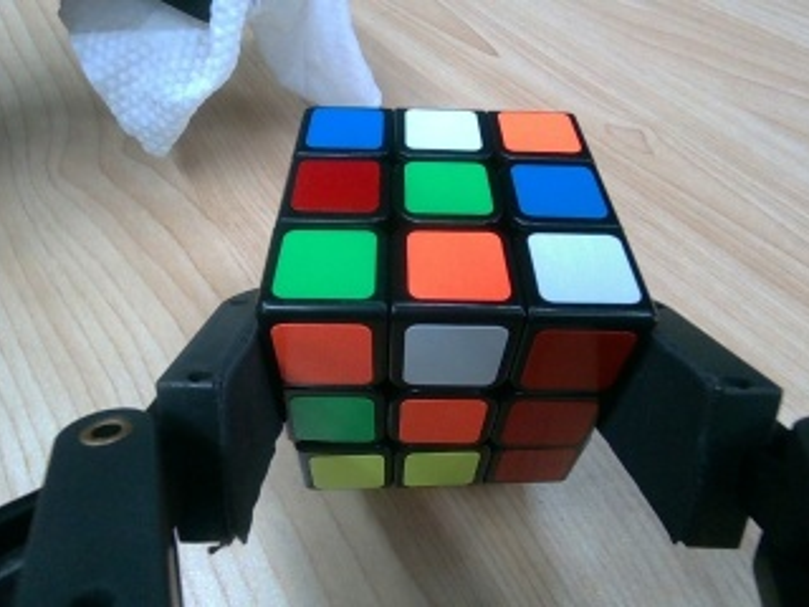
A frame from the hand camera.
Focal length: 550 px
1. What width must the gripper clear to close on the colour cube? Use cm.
It's about 4.9 centimeters across.
